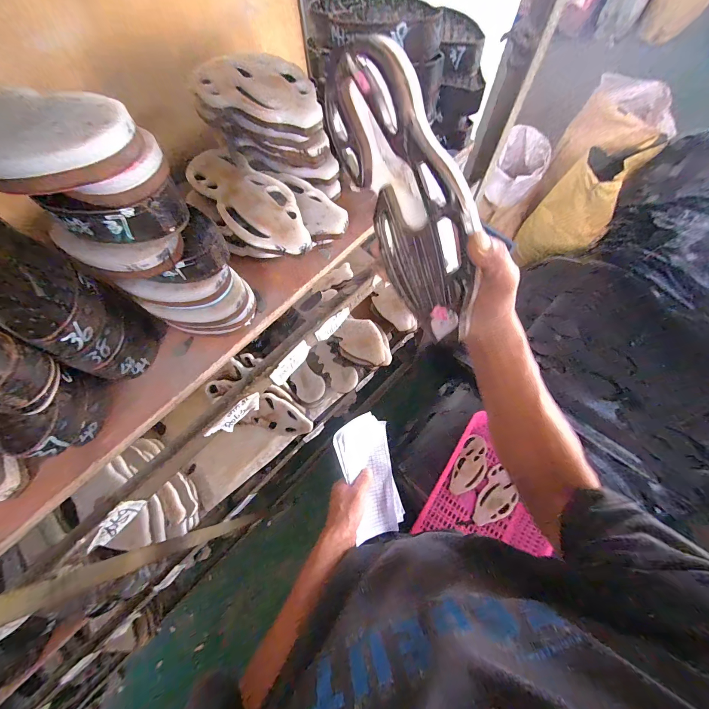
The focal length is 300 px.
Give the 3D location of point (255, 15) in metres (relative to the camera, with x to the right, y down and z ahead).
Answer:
(-0.181, -0.616, 0.550)

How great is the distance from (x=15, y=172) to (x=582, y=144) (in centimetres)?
194.8

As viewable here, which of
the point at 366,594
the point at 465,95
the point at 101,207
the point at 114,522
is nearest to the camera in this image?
the point at 101,207

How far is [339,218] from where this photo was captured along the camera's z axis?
44.5 centimetres

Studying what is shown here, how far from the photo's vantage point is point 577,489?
323mm

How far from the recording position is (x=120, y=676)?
1154mm

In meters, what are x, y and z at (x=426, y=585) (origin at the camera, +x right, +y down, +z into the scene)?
(0.072, 0.230, 0.302)

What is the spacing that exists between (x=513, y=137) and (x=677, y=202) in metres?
0.864

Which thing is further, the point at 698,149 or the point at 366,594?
the point at 698,149

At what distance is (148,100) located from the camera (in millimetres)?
494

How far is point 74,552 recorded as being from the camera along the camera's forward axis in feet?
1.164

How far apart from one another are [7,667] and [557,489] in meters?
1.037

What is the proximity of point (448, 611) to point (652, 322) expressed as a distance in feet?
5.406

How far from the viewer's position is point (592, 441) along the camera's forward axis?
104.6 cm

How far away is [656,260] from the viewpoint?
3.789 feet

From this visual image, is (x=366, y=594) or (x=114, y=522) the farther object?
(x=114, y=522)

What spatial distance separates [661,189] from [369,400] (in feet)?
4.211

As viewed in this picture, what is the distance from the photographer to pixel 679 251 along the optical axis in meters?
1.081

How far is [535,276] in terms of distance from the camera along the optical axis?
1434 millimetres

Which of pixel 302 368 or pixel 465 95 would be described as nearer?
pixel 465 95

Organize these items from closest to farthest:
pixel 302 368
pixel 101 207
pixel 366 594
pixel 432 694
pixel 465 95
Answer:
pixel 432 694 → pixel 101 207 → pixel 366 594 → pixel 465 95 → pixel 302 368

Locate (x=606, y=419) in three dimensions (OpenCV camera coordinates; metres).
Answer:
(0.873, 0.224, 1.050)

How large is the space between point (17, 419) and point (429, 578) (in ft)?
1.554
